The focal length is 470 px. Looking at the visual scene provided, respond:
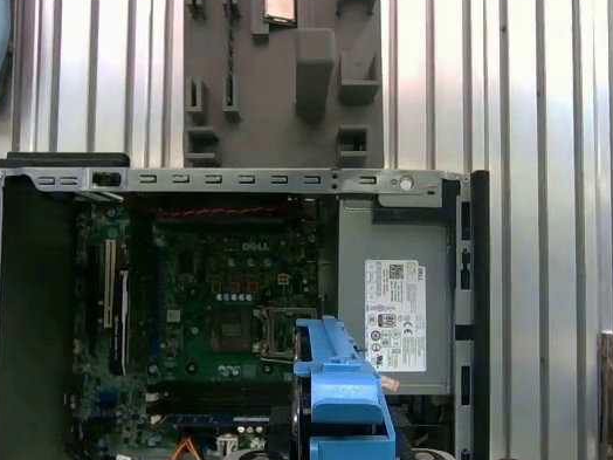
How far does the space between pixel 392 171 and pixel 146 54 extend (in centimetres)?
32.8

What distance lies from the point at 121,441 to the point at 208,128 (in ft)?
1.045

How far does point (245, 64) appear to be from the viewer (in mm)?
490

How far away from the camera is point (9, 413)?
324 mm

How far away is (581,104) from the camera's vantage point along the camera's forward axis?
50.3 cm

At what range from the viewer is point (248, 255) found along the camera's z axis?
463 millimetres

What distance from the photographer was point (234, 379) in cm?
45.2

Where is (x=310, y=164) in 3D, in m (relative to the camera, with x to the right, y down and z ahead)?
(0.004, -0.067, 0.484)

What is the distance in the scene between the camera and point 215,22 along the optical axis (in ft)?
1.618

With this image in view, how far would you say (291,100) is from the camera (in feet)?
1.605

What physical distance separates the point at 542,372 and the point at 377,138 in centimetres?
30.0

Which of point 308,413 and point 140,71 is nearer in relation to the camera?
point 308,413

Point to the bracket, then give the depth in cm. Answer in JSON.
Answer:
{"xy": [336, 409], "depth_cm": 11.8}

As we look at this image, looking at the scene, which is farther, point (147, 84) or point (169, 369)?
point (147, 84)

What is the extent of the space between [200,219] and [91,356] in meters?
0.230

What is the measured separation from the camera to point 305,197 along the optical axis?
1.100 feet

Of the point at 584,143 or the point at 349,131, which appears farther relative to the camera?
the point at 584,143

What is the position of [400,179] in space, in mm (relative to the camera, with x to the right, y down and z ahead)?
(64, -34, 317)
